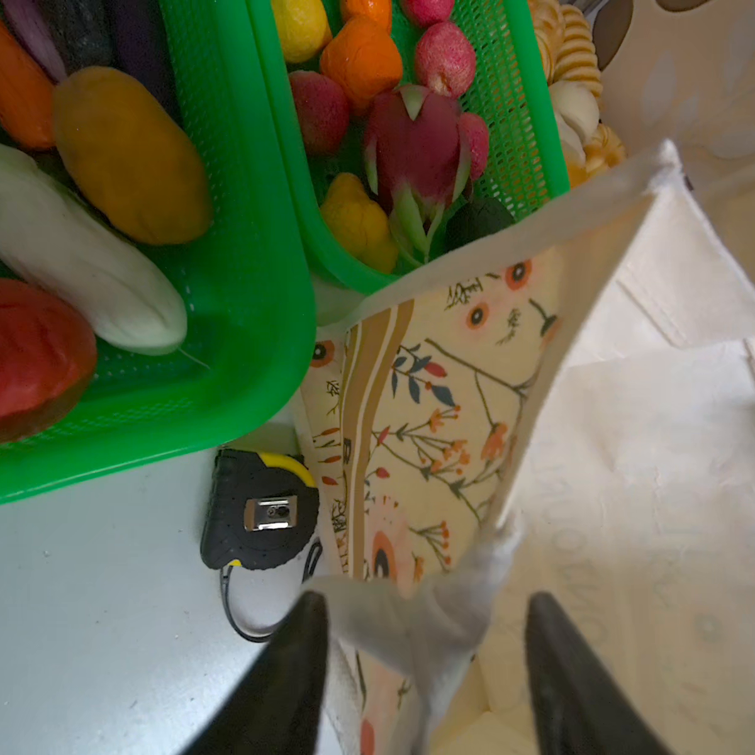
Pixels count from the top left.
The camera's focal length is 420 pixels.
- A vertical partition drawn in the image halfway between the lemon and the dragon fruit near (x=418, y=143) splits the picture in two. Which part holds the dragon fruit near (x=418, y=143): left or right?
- Right.
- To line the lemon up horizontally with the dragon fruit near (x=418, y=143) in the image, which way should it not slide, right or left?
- Left.
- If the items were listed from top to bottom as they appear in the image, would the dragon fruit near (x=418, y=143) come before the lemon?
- No.
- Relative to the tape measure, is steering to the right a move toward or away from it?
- Away from.
